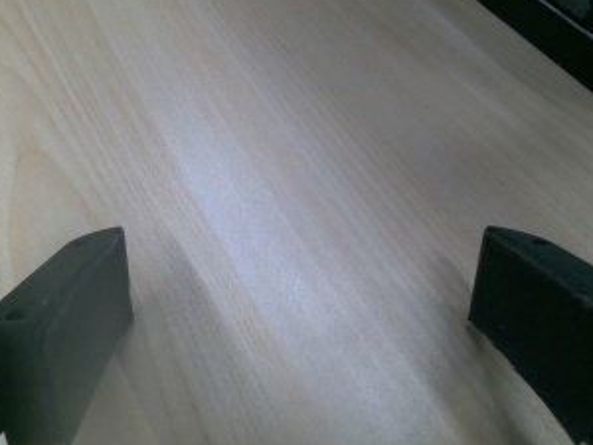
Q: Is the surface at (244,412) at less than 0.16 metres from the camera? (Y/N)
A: Y
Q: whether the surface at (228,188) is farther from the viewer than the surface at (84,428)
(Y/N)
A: Y
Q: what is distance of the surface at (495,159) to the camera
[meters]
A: 0.127 metres
